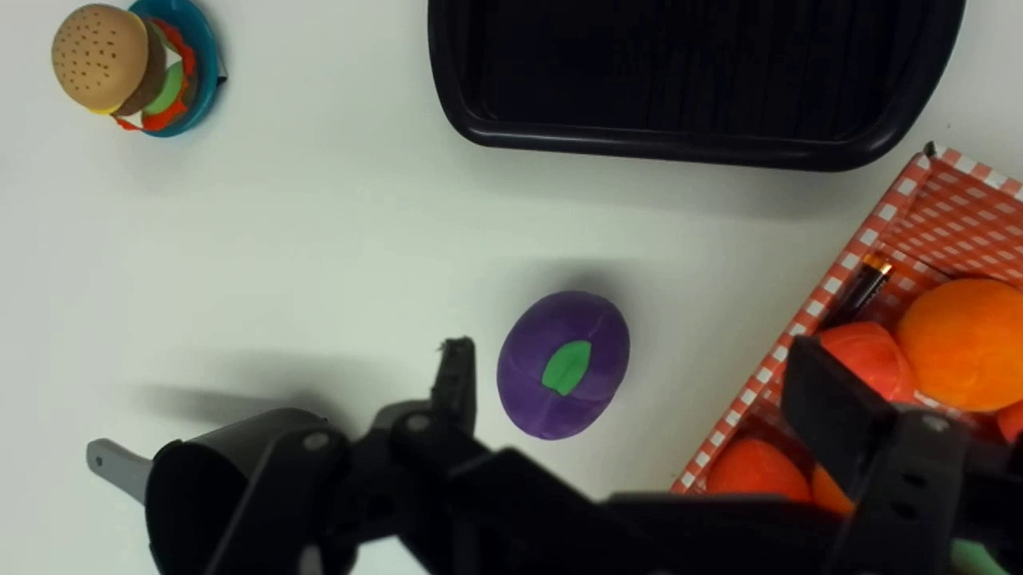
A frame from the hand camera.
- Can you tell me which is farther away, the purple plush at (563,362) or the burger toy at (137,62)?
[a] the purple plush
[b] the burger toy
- b
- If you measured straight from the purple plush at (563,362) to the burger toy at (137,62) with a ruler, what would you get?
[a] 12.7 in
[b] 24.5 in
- a
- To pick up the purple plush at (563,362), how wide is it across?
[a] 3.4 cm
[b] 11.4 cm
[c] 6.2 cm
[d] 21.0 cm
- c
